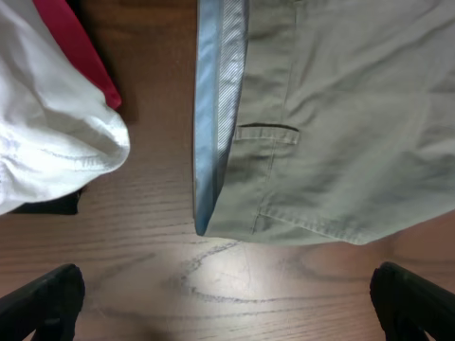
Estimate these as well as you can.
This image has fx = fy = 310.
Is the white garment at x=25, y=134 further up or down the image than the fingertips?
Up.
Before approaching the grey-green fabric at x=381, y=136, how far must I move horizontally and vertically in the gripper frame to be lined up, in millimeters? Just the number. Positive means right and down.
(142, 25)
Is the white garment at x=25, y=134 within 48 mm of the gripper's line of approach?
No.
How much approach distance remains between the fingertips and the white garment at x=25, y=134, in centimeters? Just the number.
6.7
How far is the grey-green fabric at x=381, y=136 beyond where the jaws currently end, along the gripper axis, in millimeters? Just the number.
199
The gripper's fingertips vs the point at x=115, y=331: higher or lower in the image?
Higher.
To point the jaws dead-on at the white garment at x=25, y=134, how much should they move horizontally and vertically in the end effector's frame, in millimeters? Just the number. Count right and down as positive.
(-96, -24)
